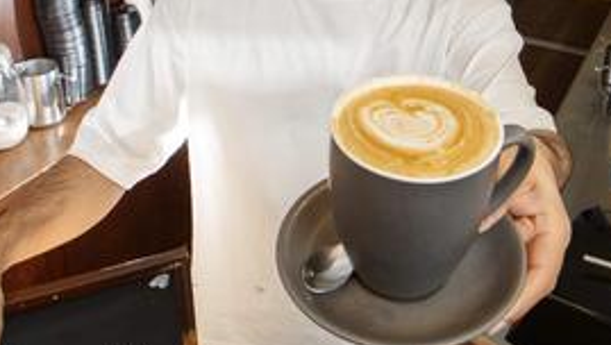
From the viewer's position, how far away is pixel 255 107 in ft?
4.68

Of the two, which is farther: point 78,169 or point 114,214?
point 114,214

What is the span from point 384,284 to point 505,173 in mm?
158

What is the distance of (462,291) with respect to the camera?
0.82 meters

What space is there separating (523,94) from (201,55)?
1.85 feet

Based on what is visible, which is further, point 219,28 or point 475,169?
point 219,28

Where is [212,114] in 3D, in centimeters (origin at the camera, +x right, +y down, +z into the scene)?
(-16, -10, 146)

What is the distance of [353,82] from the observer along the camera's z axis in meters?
1.41

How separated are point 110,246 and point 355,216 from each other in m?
1.74

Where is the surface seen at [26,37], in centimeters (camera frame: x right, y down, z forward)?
(-69, -34, 211)

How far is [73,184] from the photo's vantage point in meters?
1.26

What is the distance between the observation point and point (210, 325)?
163cm

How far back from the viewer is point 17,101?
204cm

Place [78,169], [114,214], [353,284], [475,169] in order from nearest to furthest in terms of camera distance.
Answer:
1. [475,169]
2. [353,284]
3. [78,169]
4. [114,214]

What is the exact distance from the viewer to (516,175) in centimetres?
77

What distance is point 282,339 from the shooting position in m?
1.58

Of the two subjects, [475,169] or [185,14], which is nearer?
[475,169]

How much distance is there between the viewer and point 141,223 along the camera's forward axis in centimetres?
247

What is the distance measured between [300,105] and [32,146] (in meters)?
0.89

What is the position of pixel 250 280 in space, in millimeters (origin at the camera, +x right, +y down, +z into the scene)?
(-96, 196, 1554)

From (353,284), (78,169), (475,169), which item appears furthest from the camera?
(78,169)

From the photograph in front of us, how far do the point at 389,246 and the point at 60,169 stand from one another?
709 mm

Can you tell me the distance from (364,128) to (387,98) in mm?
60
